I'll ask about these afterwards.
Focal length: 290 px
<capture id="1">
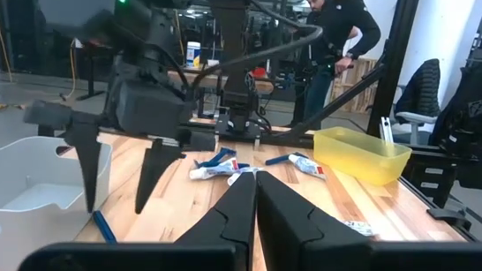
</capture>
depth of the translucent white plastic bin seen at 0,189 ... 14.8 in
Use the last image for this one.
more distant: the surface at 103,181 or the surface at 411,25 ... the surface at 411,25
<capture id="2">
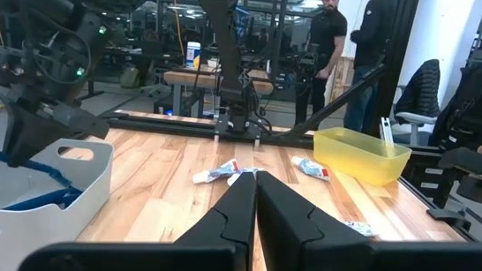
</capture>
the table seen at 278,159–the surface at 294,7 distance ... 136.7 in
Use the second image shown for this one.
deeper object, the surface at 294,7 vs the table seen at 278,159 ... the surface at 294,7
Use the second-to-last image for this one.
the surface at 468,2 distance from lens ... 126.4 in
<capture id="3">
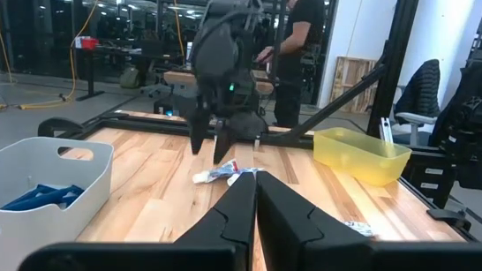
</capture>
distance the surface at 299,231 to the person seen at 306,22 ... 72.1 in
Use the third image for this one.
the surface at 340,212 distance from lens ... 20.1 in
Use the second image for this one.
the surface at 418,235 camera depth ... 17.8 in
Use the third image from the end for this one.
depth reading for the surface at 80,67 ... 155.2 in
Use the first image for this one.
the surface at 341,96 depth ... 29.0 in
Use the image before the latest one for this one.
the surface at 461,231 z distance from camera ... 18.6 in
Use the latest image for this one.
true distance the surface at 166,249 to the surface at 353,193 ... 23.9 in
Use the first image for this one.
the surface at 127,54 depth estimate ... 10.4 in
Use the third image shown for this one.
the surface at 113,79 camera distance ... 162.8 in
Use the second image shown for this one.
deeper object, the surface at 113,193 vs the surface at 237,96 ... the surface at 237,96
